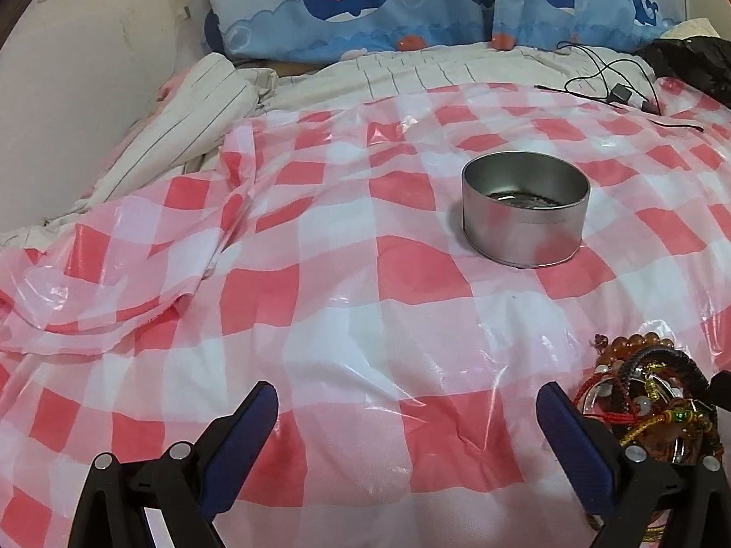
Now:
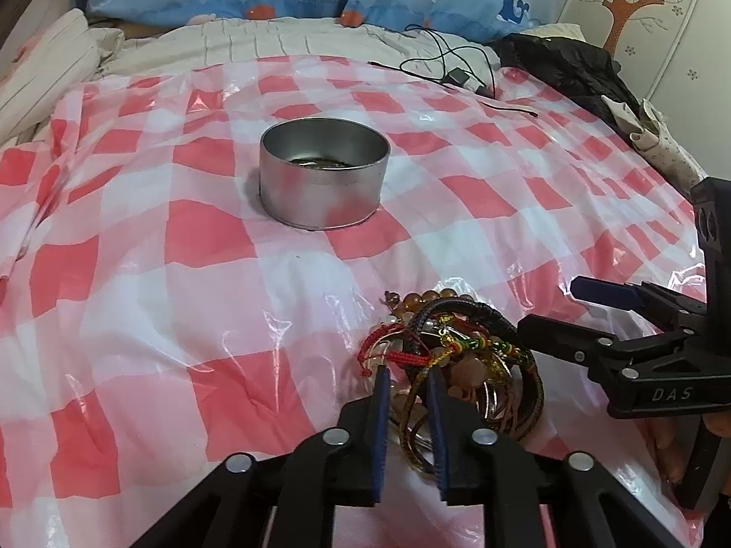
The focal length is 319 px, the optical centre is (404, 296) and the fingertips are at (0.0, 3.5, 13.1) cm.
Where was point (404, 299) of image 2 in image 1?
[613, 343]
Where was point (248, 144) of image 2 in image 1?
[443, 178]
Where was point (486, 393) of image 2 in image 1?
[675, 447]
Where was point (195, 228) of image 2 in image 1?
[407, 265]
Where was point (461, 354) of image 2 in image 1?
[665, 402]
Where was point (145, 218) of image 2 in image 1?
[350, 251]
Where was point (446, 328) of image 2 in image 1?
[650, 375]
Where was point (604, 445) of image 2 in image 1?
out of view
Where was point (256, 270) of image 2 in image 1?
[474, 309]
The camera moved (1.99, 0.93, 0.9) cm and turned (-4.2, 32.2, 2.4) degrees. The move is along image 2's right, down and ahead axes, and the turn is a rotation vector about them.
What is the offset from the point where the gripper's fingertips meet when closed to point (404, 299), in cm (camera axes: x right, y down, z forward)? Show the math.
In image 1: (613, 343)
Lens distortion: too large to triangulate
Depth by eye ≈ 18.6 cm
Right of the camera = (x - centre x) * depth / focal length = (404 - 404) * 18.6 / 319 = 0.0 cm
Down from the camera = (y - centre y) * depth / focal length = (299 - 296) * 18.6 / 319 = 0.2 cm
Offset = (right, down, depth) - fingertips = (0.0, 0.2, 18.6) - (0.0, 3.5, 13.1) = (0.0, -3.3, 5.5) cm
Is that point where the fingertips would close? no
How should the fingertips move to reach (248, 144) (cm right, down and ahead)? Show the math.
In image 1: (443, 178)
Lens distortion: too large to triangulate
Depth by eye ≈ 24.6 cm
Right of the camera ≈ -14.5 cm
Down from the camera ≈ -14.1 cm
Offset = (right, down, depth) - fingertips = (-14.5, -14.1, 24.6) - (0.0, 3.5, 13.1) = (-14.5, -17.6, 11.5) cm
Is that point where the fingertips would close? no
